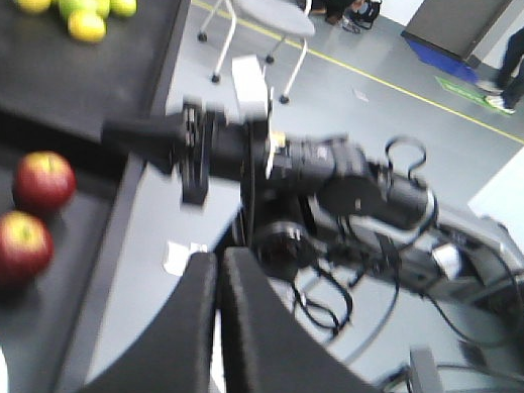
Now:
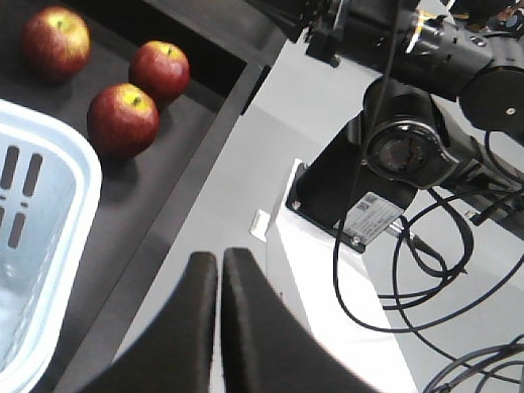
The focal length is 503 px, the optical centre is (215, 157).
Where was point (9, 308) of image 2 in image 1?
out of view
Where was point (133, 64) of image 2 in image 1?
[15, 186]
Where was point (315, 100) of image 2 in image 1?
hidden
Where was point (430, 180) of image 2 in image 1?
[307, 263]
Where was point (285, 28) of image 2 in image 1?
[157, 163]
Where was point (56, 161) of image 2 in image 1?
out of view
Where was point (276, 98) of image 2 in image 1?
hidden
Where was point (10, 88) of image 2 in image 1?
out of view
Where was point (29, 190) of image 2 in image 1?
out of view
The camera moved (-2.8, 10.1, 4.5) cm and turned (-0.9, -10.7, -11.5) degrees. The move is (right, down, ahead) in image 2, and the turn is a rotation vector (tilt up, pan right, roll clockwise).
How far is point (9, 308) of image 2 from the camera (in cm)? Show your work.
Same point in image 1: out of view, so can't triangulate
Depth by eye ≈ 40.7 cm
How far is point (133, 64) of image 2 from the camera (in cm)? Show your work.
Same point in image 1: (15, 186)
Lens distortion: small
Corrected for the turn = (15, 186) rotated by (0.9, 10.7, 11.5) degrees = (116, 148)
Shift in y = 148 - 64 = 84 px
Pixels from centre = 148 - 157 = -9 px
Depth = (focal length * move down - pixels from centre * move ahead) / shift = (503 * 10.1 - (-9) * 4.5) / 84 = (5080.3 - (-40.5)) / 84 = 5120.8 / 84 = 61.0 cm
